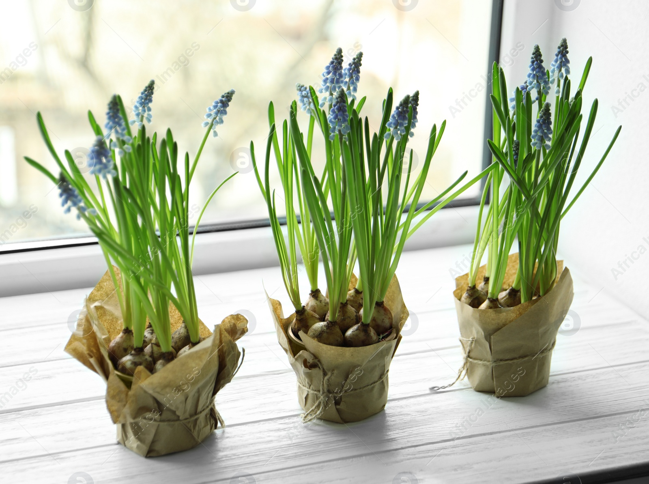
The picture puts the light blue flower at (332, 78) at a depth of 60.6 centimeters.
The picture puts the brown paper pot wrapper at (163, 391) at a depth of 60.3 centimeters.
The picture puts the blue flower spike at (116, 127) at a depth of 55.7 centimeters.
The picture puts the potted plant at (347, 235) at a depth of 63.0 centimeters.
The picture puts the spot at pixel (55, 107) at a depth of 91.6 centimeters.
